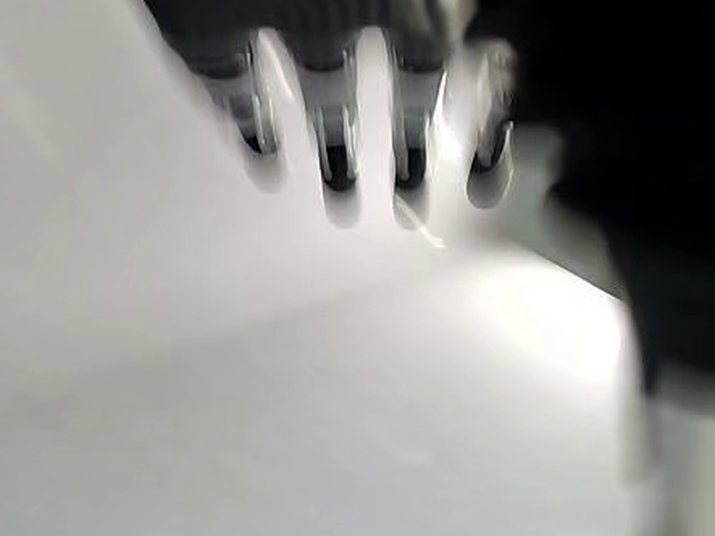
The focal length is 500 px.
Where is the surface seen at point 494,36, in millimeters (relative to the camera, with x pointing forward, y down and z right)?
(53, -24, 14)

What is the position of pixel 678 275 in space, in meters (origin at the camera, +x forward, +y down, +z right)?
(0.055, 0.001, 0.037)

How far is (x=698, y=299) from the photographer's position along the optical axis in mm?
55

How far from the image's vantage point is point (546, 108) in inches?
2.13

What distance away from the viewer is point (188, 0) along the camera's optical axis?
0.187 feet

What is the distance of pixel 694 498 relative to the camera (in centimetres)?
9.5

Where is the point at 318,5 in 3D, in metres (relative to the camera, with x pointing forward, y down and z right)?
(0.057, -0.029, -0.004)

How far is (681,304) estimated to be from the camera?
57 millimetres

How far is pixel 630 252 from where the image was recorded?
0.188 feet

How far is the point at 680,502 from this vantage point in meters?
0.097

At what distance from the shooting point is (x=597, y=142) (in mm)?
53

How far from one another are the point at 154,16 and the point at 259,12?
11 mm

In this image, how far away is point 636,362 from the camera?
0.065 meters

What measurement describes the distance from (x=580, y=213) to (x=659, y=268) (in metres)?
0.011
